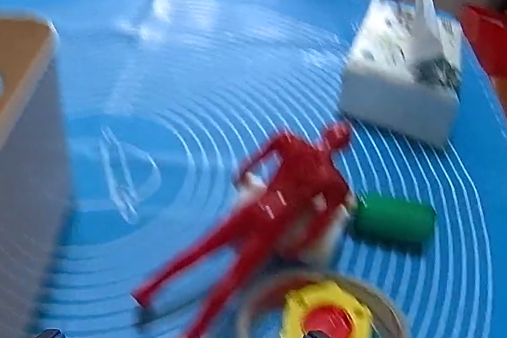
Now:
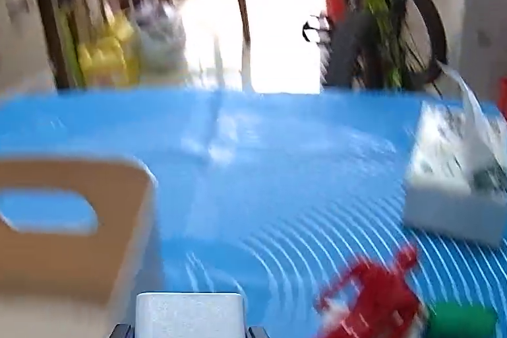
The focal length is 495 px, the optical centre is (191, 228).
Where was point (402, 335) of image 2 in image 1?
[325, 222]
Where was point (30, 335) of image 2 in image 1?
out of view
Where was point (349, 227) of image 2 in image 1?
[279, 111]
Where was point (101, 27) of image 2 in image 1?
out of view
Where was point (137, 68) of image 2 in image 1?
out of view
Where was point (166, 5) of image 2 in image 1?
out of view
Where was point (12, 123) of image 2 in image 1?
out of view
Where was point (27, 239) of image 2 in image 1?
out of view
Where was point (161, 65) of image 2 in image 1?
out of view
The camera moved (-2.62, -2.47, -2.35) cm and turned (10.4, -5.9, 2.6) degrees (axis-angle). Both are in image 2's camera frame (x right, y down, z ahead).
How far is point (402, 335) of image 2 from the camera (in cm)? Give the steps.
Match in image 1: (325, 222)
Lens distortion: too large to triangulate
Depth by eye ≈ 25.8 cm
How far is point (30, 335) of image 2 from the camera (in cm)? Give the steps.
Match in image 1: out of view, so can't triangulate
Depth by eye ≈ 34.1 cm
